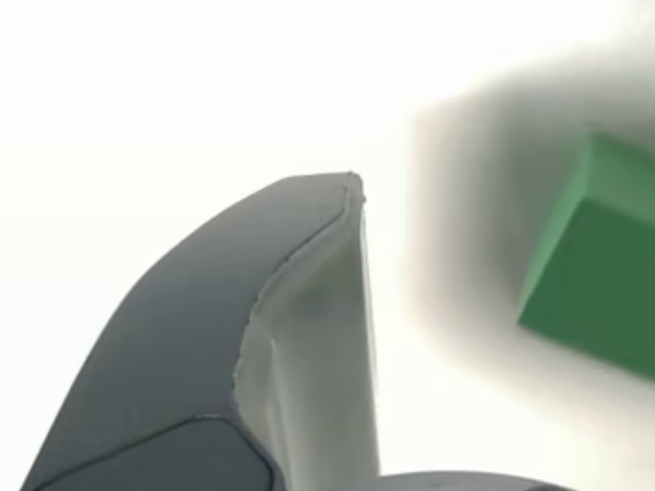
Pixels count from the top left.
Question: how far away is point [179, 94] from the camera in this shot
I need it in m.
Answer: 0.229m

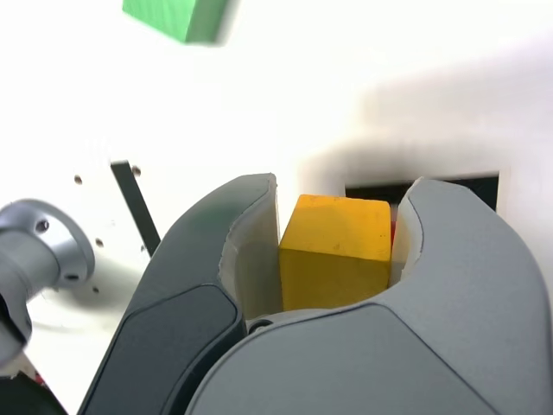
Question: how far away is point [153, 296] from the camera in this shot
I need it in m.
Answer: 0.074m

